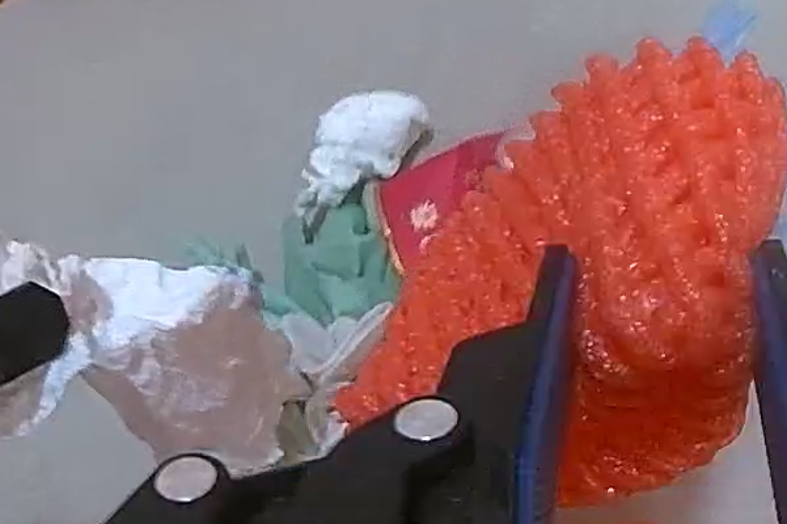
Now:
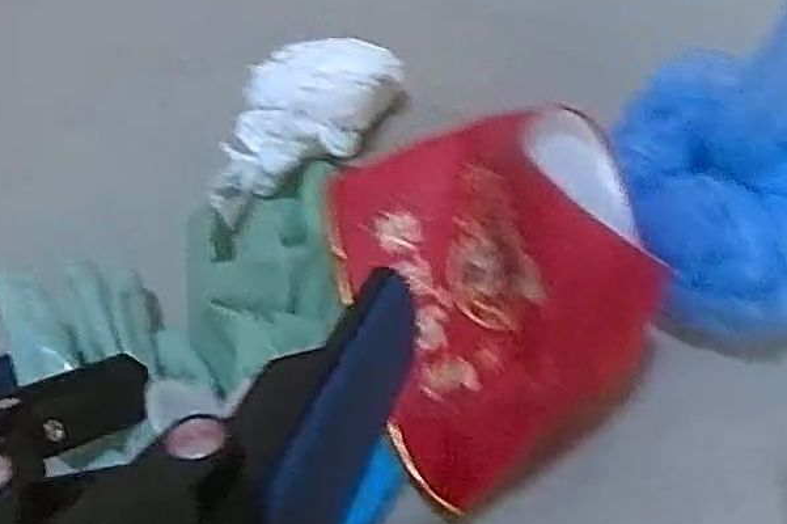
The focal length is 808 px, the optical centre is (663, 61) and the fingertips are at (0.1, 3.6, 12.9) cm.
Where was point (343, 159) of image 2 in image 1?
[389, 176]
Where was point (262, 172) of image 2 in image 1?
[333, 189]
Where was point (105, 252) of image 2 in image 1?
[213, 237]
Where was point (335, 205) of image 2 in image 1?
[384, 205]
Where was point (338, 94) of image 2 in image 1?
[383, 132]
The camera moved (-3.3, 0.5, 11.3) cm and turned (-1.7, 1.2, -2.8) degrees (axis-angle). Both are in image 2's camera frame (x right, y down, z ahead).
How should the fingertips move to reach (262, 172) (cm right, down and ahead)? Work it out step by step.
In image 1: (333, 189)
Lens distortion: too large to triangulate
Estimated depth ≈ 25.3 cm
Right of the camera ≈ -13.9 cm
Down from the camera ≈ 3.8 cm
Offset = (right, down, depth) - fingertips = (-13.9, 3.8, 25.3) - (0.1, 3.6, 12.9) = (-14.0, 0.2, 12.4) cm
Is that point where the fingertips would close? no
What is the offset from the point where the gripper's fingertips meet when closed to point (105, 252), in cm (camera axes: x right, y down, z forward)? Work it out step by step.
In image 1: (213, 237)
Lens distortion: too large to triangulate
Estimated depth ≈ 25.2 cm
Right of the camera ≈ -21.7 cm
Down from the camera ≈ 7.4 cm
Offset = (right, down, depth) - fingertips = (-21.7, 7.4, 25.2) - (0.1, 3.6, 12.9) = (-21.8, 3.8, 12.3) cm
Is that point where the fingertips would close? no
